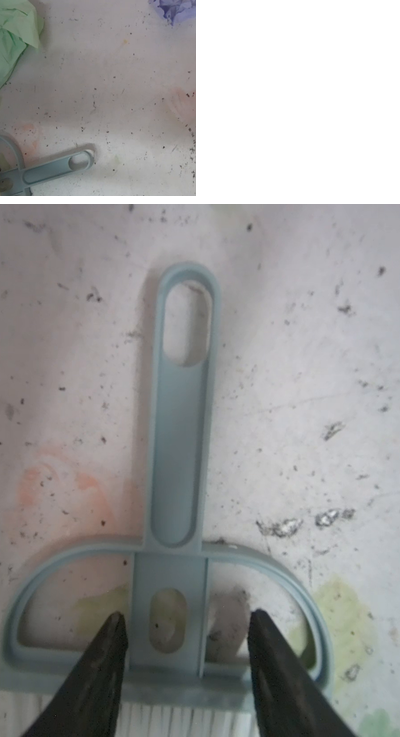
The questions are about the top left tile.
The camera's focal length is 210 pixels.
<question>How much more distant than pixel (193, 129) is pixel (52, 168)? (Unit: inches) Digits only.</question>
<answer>1.8</answer>
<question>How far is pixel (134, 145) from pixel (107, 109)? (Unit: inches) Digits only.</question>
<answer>1.8</answer>
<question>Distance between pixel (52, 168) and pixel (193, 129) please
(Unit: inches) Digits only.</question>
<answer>5.8</answer>
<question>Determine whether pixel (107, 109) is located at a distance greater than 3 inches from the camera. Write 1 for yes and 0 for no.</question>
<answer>1</answer>
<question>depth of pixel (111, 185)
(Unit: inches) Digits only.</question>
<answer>8.1</answer>
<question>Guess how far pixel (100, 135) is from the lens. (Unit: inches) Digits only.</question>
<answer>8.6</answer>
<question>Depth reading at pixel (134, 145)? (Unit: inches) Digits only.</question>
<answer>8.0</answer>
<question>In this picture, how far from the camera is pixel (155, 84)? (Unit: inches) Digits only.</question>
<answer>8.2</answer>
